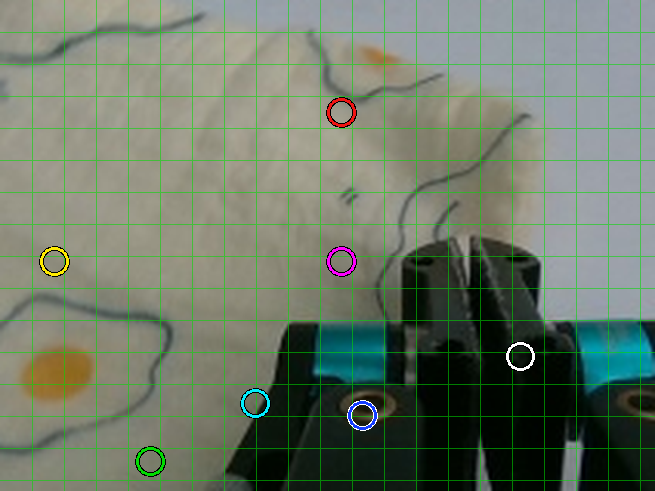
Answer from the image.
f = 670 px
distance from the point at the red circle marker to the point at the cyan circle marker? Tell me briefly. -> About 6.2 centimeters.
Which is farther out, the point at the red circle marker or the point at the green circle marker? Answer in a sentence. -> The more distant is the point at the red circle marker.
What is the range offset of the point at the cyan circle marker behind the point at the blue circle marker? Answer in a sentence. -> It's 4.3 centimeters deeper.
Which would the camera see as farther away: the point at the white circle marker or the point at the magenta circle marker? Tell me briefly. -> The point at the magenta circle marker, I'd say.
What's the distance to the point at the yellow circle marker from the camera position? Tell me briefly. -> Close to 11.9 centimeters.
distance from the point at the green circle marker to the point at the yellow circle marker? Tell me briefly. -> Somewhere around 3.9 centimeters.
